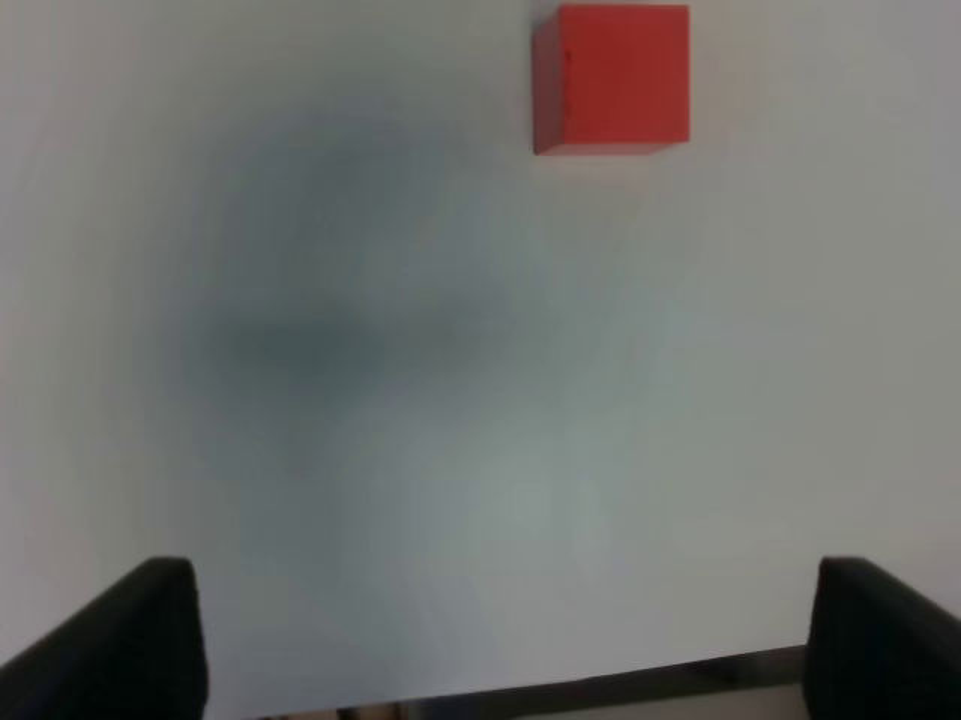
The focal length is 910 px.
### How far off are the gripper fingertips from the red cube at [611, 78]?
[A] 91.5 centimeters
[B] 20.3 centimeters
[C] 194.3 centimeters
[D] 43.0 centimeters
[B]

